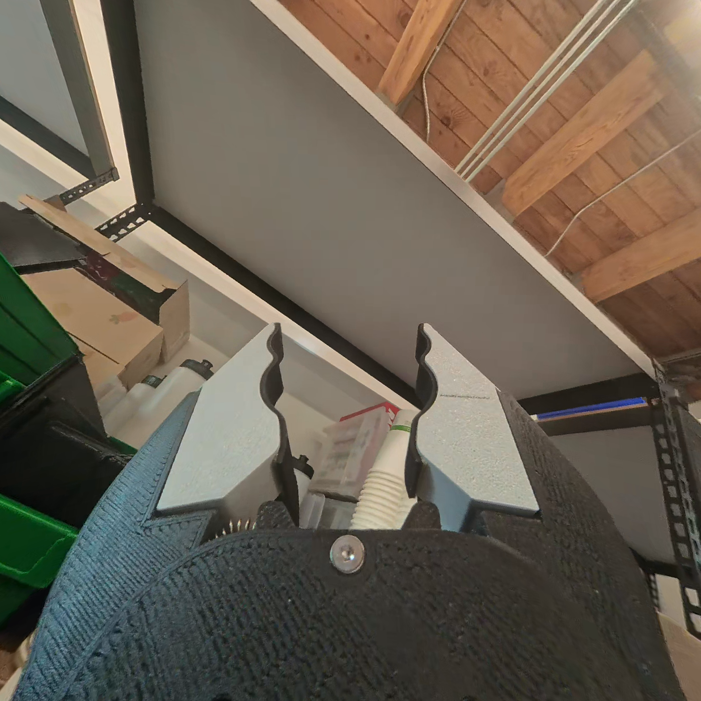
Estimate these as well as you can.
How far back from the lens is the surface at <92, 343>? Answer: Around 51.8 centimetres
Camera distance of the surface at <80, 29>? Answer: Around 57.0 centimetres
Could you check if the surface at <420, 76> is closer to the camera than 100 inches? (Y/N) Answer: Y
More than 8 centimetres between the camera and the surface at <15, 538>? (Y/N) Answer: Y
